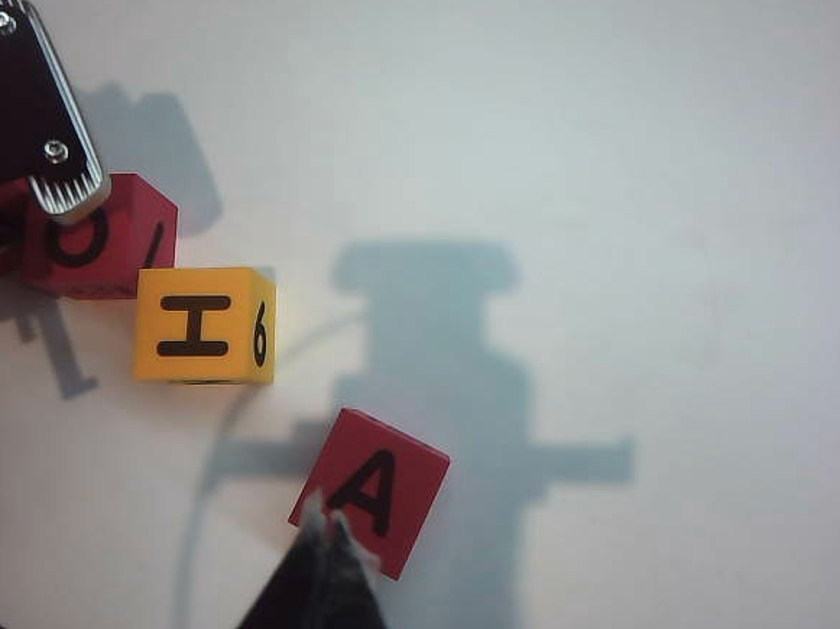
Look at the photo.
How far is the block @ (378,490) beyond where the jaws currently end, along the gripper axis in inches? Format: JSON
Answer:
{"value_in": 4.8}
